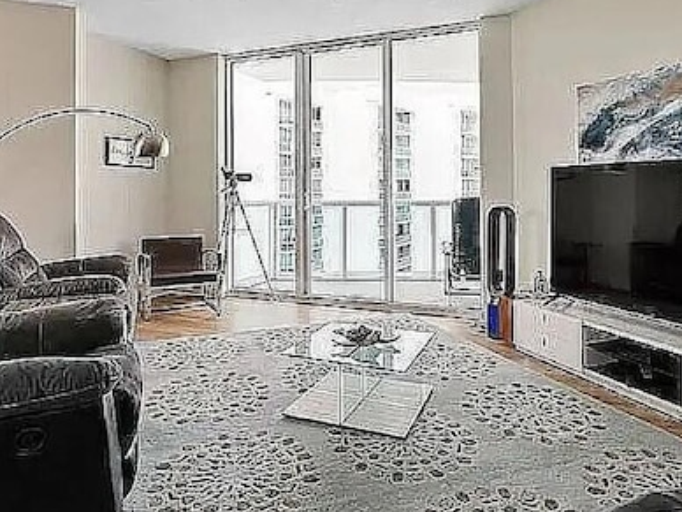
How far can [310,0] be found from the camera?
6151 millimetres

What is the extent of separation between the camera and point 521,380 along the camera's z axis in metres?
4.67

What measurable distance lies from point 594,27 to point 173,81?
483 centimetres

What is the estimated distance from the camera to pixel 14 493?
83.3 inches

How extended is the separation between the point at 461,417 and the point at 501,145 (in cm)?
317

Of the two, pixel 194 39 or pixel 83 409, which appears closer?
pixel 83 409

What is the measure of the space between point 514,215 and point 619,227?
1.64 m

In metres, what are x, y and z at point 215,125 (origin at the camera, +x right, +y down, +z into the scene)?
(-1.30, -1.35, 8.47)

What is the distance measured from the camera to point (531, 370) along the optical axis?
197 inches

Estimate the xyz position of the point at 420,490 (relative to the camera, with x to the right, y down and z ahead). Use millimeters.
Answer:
(291, 848, 2978)

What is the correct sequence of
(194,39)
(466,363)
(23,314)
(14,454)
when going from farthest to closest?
(194,39)
(466,363)
(23,314)
(14,454)

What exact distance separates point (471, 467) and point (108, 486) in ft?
5.03

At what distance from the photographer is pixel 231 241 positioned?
8.62 m

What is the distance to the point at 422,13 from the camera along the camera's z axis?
653 cm

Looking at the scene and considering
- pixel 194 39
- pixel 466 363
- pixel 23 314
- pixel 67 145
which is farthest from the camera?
pixel 194 39

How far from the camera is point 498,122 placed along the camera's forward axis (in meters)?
6.52

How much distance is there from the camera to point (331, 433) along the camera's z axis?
3638mm

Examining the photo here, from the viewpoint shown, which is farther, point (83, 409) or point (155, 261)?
point (155, 261)

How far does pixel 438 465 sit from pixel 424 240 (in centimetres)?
465

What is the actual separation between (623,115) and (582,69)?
0.63 meters

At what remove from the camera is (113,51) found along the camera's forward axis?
7793 millimetres

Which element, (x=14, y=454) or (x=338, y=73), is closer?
(x=14, y=454)

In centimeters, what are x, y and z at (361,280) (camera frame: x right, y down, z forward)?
(20, 24, 804)
